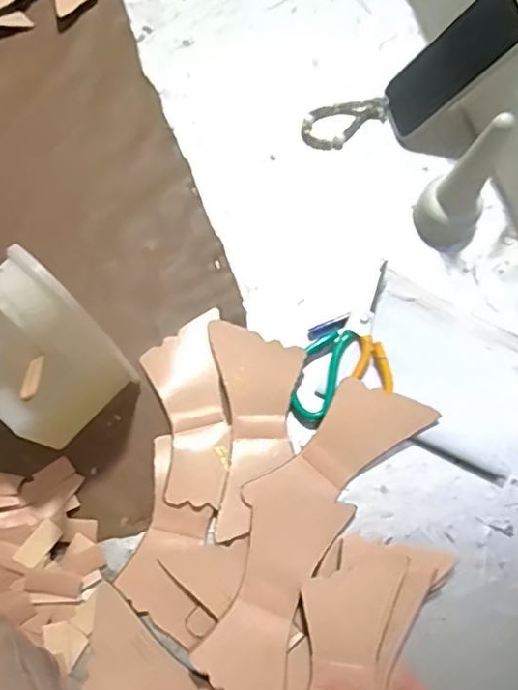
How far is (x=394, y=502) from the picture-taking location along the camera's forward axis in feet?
1.89

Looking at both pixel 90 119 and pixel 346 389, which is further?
pixel 90 119

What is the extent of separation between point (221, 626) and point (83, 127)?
1.916 feet

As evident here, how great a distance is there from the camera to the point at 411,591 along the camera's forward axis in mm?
520

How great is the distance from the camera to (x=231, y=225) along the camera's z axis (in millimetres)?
678

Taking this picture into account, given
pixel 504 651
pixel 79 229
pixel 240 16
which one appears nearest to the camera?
pixel 504 651

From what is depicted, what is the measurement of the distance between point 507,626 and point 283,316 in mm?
388

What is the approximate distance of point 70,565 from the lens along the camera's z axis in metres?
0.52

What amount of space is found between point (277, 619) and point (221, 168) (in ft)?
1.64

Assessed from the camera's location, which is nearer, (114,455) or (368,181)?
(114,455)

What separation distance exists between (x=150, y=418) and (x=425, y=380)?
0.29m

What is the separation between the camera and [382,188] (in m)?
0.69

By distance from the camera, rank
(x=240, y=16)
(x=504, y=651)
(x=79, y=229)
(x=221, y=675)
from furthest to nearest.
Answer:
(x=240, y=16), (x=79, y=229), (x=504, y=651), (x=221, y=675)

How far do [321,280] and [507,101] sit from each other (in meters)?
0.26

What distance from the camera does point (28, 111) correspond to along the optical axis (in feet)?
2.36

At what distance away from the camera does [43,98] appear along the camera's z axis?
2.387ft

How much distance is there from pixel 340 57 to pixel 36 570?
685mm

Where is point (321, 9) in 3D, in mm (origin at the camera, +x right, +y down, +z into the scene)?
(75, -410, 780)

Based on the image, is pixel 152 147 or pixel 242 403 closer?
pixel 242 403

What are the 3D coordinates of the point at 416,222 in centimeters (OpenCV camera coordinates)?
(17.5, -13.3, 67.9)

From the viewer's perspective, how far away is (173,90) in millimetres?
732

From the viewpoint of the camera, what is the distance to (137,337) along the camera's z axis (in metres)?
0.62

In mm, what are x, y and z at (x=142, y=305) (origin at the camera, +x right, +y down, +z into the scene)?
(-129, -40, 632)
